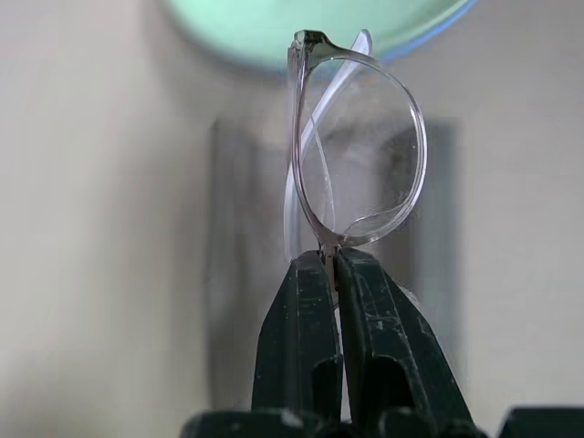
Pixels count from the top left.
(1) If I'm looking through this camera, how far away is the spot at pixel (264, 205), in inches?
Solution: The spot at pixel (264, 205) is at a depth of 7.7 inches.
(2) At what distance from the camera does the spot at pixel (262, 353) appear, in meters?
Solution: From the lens, the spot at pixel (262, 353) is about 0.065 meters away.
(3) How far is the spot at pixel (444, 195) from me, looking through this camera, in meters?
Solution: The spot at pixel (444, 195) is at a depth of 0.171 meters.
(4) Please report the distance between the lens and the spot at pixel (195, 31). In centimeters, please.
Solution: The z-distance from the camera to the spot at pixel (195, 31) is 19.9 centimeters.
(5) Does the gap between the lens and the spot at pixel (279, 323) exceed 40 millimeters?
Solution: Yes
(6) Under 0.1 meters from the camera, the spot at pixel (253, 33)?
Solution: No
